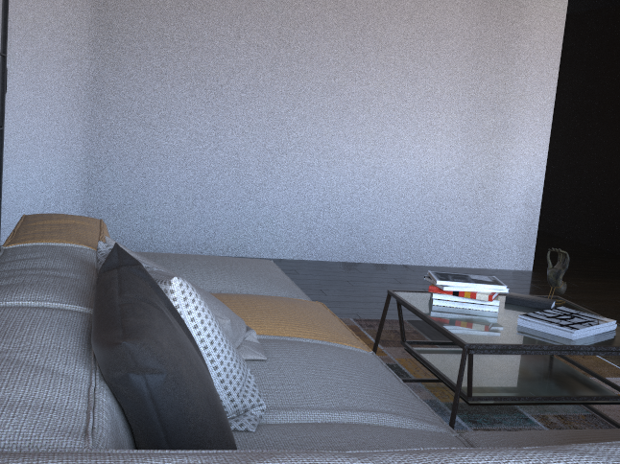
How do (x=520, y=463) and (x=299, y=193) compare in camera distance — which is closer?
(x=520, y=463)

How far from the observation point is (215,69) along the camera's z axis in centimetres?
584

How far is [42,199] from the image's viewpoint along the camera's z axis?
18.8 ft

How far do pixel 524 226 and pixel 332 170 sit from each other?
1622 millimetres

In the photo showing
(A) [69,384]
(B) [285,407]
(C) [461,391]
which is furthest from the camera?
(C) [461,391]

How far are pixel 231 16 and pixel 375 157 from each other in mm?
1403

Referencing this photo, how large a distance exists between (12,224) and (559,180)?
585 cm

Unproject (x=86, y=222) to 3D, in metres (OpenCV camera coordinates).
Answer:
(-0.72, -0.03, 2.81)

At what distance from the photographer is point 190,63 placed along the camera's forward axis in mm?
5804

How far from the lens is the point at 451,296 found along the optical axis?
310 centimetres

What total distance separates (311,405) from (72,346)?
0.65 metres

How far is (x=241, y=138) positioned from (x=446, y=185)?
62.2 inches

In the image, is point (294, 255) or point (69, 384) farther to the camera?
point (294, 255)

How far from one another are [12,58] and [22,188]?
82 centimetres

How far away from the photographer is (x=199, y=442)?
1.40 metres

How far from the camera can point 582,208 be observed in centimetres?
872

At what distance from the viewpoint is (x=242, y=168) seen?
599 cm

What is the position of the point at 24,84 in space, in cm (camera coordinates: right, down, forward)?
(-181, -94, 560)

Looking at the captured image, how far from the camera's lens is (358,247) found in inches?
247

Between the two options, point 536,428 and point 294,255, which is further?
point 294,255

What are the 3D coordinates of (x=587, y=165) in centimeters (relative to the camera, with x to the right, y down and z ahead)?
(288, -69, 865)

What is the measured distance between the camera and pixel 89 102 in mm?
5701

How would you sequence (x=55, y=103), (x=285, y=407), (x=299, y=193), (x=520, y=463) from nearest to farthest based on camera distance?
(x=520, y=463), (x=285, y=407), (x=55, y=103), (x=299, y=193)
